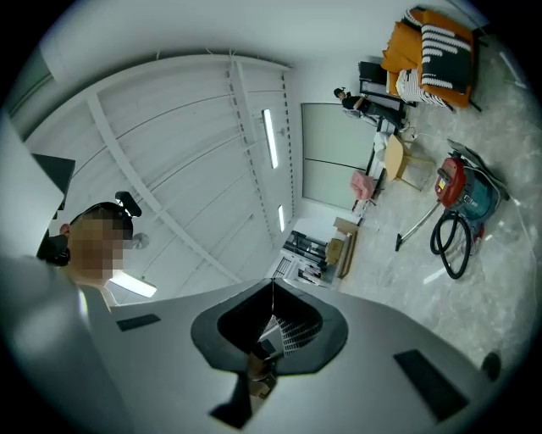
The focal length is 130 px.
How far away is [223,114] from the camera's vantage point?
1.628 meters

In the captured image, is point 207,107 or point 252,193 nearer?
point 207,107

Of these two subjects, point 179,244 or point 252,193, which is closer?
point 179,244

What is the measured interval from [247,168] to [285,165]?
1823mm

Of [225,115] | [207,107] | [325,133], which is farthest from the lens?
[325,133]

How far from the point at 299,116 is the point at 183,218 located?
3778 millimetres

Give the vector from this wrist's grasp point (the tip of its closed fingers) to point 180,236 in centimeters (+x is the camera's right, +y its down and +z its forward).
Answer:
(-125.1, 18.9, 145.2)

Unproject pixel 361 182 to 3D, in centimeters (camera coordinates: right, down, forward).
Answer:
(256.8, -105.6, 318.6)

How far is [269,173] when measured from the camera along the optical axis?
3268mm

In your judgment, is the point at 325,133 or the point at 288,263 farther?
the point at 288,263

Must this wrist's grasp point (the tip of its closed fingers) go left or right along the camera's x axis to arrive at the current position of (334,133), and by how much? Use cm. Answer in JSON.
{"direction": "right", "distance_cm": 178.6}

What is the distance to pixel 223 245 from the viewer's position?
102.42 inches

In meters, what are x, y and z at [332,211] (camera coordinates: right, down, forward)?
(2.485, -0.325, 4.972)

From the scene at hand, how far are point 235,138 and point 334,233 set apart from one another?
5.659m

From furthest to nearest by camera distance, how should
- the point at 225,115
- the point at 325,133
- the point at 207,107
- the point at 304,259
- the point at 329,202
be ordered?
the point at 304,259, the point at 329,202, the point at 325,133, the point at 225,115, the point at 207,107

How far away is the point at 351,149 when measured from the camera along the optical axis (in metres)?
3.073

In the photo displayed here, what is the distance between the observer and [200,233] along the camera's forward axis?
201.5 centimetres

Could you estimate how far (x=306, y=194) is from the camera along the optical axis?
5.191 metres

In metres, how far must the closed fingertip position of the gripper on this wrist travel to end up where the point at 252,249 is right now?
3.765

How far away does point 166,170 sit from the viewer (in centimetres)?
127.8

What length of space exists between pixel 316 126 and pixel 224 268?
4.426m

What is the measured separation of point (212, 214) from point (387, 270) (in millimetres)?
2985

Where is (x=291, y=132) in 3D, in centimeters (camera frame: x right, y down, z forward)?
(61.0, -264.5, 346.2)

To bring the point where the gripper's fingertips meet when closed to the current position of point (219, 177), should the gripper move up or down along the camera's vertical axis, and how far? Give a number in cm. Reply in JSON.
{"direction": "up", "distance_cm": 76.4}

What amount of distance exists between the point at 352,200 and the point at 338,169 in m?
1.323

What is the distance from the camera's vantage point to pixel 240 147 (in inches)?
85.38

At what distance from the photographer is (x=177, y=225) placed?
1469mm
